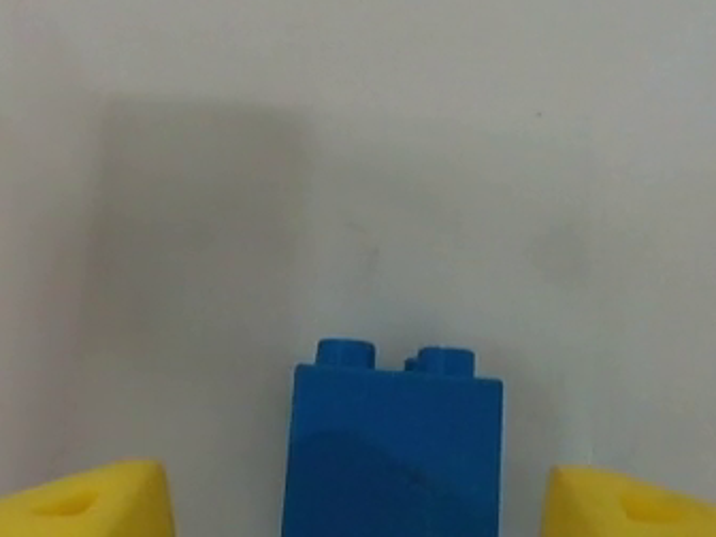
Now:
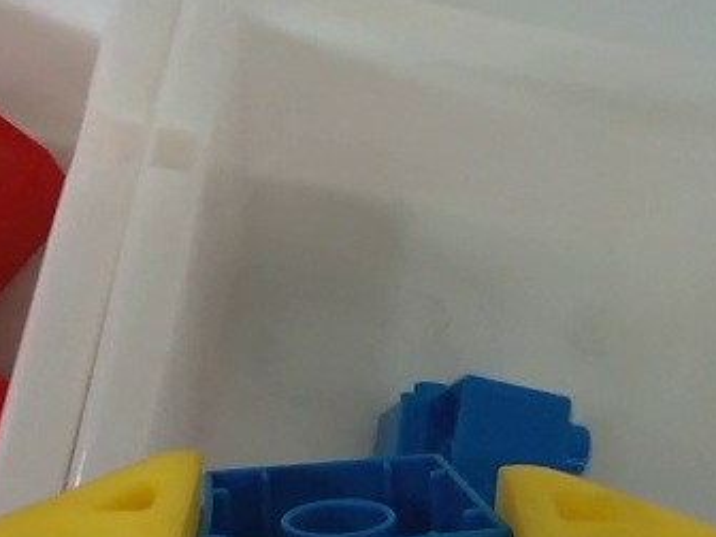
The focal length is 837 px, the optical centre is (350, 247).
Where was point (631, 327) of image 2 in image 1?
[618, 233]
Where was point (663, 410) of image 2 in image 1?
[669, 337]
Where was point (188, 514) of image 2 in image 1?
on the gripper
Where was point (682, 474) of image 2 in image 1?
[700, 417]
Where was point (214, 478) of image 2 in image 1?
on the gripper
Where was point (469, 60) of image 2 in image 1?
out of view
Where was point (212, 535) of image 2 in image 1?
on the gripper
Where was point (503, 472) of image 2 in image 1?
on the gripper
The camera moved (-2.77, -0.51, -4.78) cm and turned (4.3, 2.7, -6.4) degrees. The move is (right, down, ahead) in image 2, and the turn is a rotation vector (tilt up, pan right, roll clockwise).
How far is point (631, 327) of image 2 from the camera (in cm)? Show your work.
In image 1: (618, 233)
Lens distortion: small
Corrected for the turn = (618, 233) rotated by (-4.3, -2.7, 6.4) degrees = (572, 323)
Shift in x = 572 − 631 = -59 px
Pixels from centre = 572 − 350 = 222 px
Depth = (focal length × move right − pixels from centre × move ahead) / shift = (837 × (-2.77) − 222 × (-4.78)) / (-59) = (-2318.49 − (-1061.16)) / (-59) = -1257.33 / (-59) = 21.3 cm
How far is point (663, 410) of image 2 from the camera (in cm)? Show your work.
In image 1: (669, 337)
Lens distortion: small
Corrected for the turn = (669, 337) rotated by (-4.3, -2.7, 6.4) degrees = (613, 432)
Shift in x = 613 − 663 = -50 px
Pixels from centre = 613 − 350 = 263 px
Depth = (focal length × move right − pixels from centre × move ahead) / shift = (837 × (-2.77) − 263 × (-4.78)) / (-50) = (-2318.49 − (-1257.14)) / (-50) = -1061.35 / (-50) = 21.2 cm
